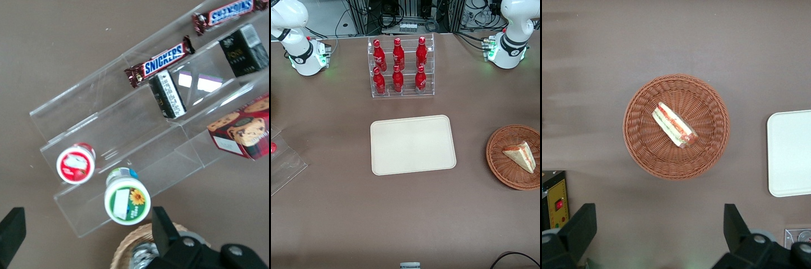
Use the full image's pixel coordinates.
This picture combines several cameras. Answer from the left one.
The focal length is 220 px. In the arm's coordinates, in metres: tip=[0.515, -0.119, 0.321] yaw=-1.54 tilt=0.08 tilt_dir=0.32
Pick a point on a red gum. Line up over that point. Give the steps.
Red gum: pixel (75, 163)
Spot straight below the gripper: (103, 150)
Gap right in the image: about -0.035 m
Gap up in the image: about 0.002 m
Image right, in the arm's axes = (cos(yaw), sin(yaw)) = (cos(-1.54), sin(-1.54)) = (0.031, -1.000)
Image up, in the arm's axes = (-sin(yaw), cos(yaw)) = (1.000, 0.031)
Move = gap right * image right + gap up * image up = -0.035 * (0.031, -1.000) + 0.002 * (1.000, 0.031) = (0.001, 0.035) m
Goal = tip + move = (0.515, -0.119) + (0.001, 0.035) = (0.516, -0.084) m
Length of the move = sqrt(0.001^2 + 0.035^2) = 0.035 m
Lined up before moving (within 0.02 m)? 0.035 >= 0.02, so no
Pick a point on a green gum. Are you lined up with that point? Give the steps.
Green gum: pixel (127, 203)
Spot straight below the gripper: (103, 150)
Gap right in the image: about 0.035 m
Gap up in the image: about -0.035 m
Image right, in the arm's axes = (cos(yaw), sin(yaw)) = (cos(-1.54), sin(-1.54)) = (0.031, -1.000)
Image up, in the arm's axes = (-sin(yaw), cos(yaw)) = (1.000, 0.031)
Move = gap right * image right + gap up * image up = 0.035 * (0.031, -1.000) + (-0.035) * (1.000, 0.031) = (-0.034, -0.036) m
Goal = tip + move = (0.515, -0.119) + (-0.034, -0.036) = (0.481, -0.155) m
Length of the move = sqrt((-0.034)^2 + (-0.036)^2) = 0.050 m
Lined up (within 0.02 m)? 0.050 >= 0.02, so no
